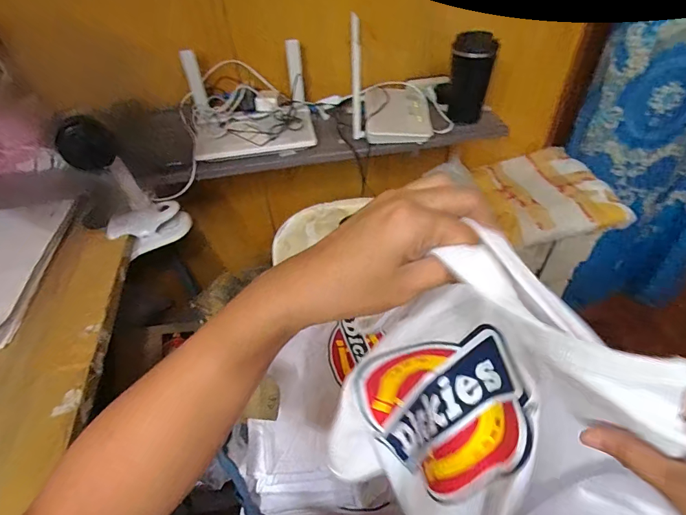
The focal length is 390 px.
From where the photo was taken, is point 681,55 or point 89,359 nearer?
point 89,359

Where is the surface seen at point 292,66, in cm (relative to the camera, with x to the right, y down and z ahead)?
(-10.1, -38.0, 77.9)

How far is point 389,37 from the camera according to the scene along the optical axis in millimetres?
829

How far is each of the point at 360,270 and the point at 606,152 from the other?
1.231 m

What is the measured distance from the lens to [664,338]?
167.3 cm

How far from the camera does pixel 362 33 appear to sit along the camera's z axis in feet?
2.630

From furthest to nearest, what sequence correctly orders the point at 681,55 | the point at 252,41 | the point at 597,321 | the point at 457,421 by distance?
1. the point at 597,321
2. the point at 681,55
3. the point at 252,41
4. the point at 457,421

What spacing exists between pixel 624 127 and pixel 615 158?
0.095m

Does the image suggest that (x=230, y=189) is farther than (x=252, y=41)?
Yes

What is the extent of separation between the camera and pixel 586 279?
1.568 m

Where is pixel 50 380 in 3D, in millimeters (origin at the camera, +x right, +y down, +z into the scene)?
(-379, 160, 507)

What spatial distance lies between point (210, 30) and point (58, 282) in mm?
544

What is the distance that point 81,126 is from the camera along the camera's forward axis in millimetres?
591

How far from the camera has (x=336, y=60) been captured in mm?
927

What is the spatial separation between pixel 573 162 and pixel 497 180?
22.6 centimetres

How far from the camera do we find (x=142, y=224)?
2.435 feet

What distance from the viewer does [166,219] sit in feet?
2.478

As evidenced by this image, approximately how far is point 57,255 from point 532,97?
43.23 inches

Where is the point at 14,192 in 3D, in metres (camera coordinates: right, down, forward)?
(-0.682, -0.135, 0.813)

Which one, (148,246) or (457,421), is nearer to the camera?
(457,421)

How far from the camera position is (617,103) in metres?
1.027

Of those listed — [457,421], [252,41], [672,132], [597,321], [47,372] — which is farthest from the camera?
[597,321]

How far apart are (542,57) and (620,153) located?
41.4cm
